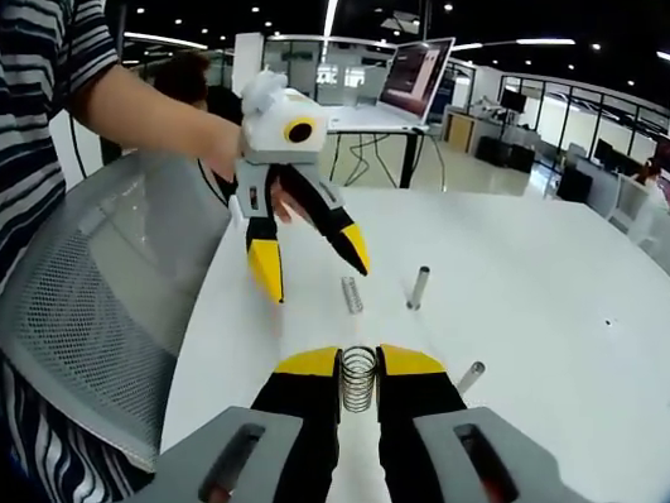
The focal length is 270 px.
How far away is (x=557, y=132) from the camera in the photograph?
364.5 centimetres

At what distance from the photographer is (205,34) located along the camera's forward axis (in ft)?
12.123

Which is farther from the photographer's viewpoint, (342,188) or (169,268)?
(342,188)

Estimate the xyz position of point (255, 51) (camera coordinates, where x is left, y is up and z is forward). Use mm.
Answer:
(1672, 3957, 4095)

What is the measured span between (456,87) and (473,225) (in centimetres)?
597.2

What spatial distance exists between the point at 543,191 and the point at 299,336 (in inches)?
185.31

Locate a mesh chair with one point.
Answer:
(101,300)

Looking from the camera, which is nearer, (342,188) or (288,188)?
(288,188)

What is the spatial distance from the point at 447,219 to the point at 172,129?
495 millimetres

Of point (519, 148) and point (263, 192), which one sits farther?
point (519, 148)

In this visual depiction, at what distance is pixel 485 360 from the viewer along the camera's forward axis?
236 mm

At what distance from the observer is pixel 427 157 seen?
391.6 centimetres

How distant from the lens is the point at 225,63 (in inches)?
166.67

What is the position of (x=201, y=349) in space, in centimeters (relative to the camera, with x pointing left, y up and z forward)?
(13.7, -10.2, 23.8)

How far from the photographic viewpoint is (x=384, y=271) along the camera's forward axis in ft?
1.184

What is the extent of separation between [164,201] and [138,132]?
13.5 cm

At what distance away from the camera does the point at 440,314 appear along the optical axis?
0.969 feet

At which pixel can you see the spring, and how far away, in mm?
[358, 378], 114 mm

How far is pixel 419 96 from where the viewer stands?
1.824 feet
